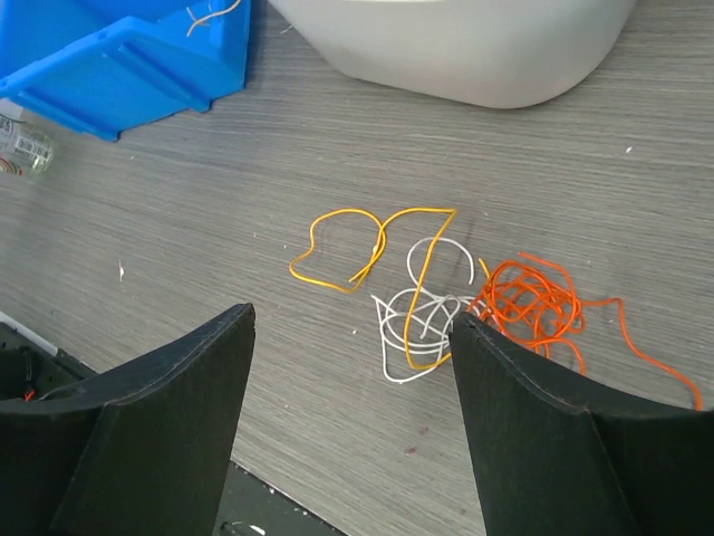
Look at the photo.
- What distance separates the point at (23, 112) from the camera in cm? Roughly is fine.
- 57 cm
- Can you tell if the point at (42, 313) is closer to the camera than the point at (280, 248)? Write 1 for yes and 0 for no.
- 0
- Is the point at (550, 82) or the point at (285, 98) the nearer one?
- the point at (550, 82)
